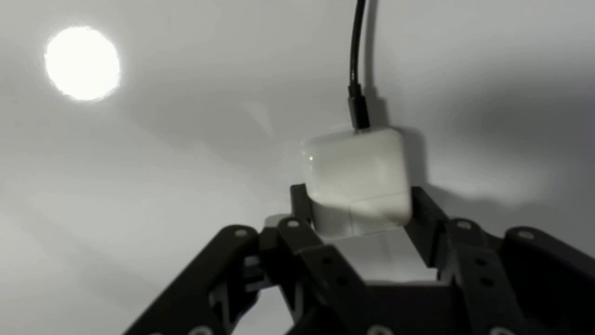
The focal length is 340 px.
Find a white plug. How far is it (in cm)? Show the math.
Pixel: (354, 165)
Edge pixels: (349, 132), (365, 234)
Span in pixels = √((365 − 349)² + (234 − 132)²) = 103 px
True span ≈ 4.6 cm
Distance from the camera = focal length × true span / span in pixels = 340 × 4.6 / 103 = 15.2 cm
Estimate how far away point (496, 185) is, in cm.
17.4
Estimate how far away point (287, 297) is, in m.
0.120
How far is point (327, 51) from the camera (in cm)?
16.3
